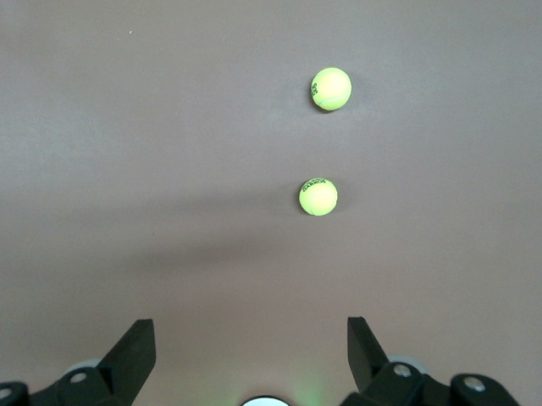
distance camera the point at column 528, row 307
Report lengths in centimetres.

Approximately 66.1 centimetres.

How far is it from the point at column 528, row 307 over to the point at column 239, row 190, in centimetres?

Approximately 63.0 centimetres.

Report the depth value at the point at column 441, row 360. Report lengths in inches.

Approximately 27.1 inches.

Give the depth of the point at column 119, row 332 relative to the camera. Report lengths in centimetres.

Approximately 69.0 centimetres.

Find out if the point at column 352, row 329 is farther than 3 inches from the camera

Yes.

